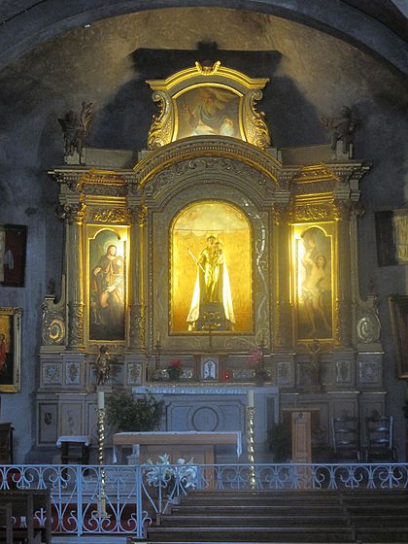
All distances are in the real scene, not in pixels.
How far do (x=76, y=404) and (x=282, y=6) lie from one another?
24.5ft

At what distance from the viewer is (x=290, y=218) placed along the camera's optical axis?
1864 cm

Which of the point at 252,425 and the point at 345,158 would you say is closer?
the point at 252,425

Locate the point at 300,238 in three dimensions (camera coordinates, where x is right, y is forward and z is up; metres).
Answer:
(1.73, 18.63, 0.60)

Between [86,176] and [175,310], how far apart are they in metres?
2.84

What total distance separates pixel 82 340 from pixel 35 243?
2019 mm

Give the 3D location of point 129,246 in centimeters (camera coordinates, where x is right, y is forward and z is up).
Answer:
(-133, 1864, 46)

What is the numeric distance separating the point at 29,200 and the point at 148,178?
2.21 meters

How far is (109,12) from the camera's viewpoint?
15773 mm

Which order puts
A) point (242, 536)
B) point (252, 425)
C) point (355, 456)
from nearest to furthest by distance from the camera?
point (242, 536) < point (252, 425) < point (355, 456)

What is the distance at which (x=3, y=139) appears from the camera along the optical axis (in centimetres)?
1844

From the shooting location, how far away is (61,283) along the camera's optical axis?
60.4 feet

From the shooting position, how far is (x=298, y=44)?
18.2 meters

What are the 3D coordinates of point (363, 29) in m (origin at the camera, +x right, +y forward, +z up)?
(2.37, 15.44, 3.59)

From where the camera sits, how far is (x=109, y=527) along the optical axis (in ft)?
39.9

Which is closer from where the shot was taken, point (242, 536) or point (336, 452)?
point (242, 536)

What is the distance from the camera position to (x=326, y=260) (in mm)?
18344

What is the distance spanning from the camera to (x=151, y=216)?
18.6 m

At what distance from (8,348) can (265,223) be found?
16.4ft

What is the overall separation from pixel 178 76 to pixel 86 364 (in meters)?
5.35

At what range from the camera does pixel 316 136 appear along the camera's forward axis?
18906 millimetres

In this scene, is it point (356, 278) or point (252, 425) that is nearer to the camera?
point (252, 425)

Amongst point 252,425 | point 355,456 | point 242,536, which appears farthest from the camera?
point 355,456
